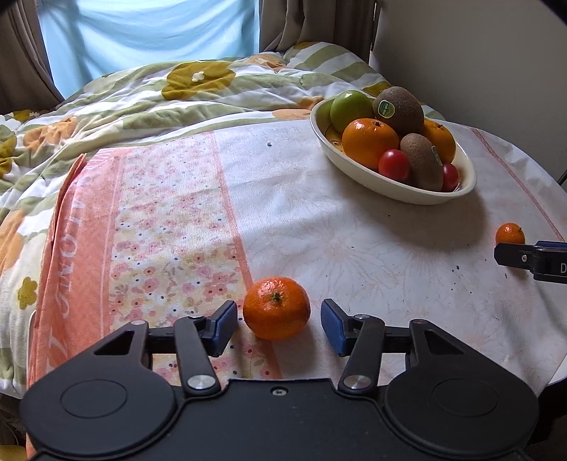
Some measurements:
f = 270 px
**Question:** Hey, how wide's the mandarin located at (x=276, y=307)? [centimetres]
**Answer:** My estimate is 3.9 centimetres.

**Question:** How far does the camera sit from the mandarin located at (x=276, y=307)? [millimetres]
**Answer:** Close to 141 millimetres.

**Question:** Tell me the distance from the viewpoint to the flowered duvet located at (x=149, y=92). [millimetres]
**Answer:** 728 millimetres.

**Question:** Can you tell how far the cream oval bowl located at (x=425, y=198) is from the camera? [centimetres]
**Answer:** Approximately 20.3 centimetres.

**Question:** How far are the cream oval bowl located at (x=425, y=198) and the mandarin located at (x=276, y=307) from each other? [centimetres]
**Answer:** Best guess: 16.1 centimetres.

